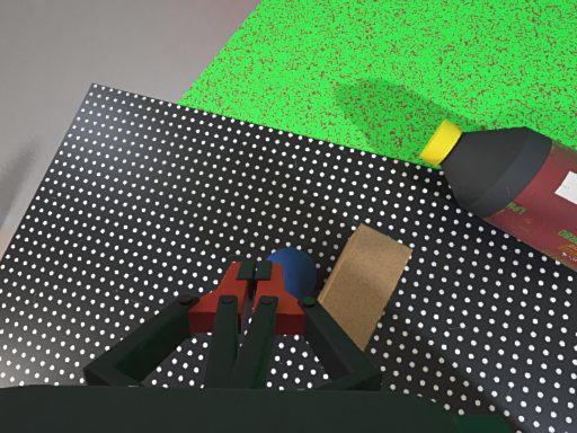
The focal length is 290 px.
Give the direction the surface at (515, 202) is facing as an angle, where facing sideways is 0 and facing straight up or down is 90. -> 38°
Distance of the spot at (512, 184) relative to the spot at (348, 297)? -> 0.12 meters
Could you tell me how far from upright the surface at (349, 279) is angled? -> 90°
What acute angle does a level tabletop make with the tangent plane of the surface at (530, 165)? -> 12°
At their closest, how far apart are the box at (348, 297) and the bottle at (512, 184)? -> 0.06 meters
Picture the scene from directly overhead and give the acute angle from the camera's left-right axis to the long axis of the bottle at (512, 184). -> 34°
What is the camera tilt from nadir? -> 14°
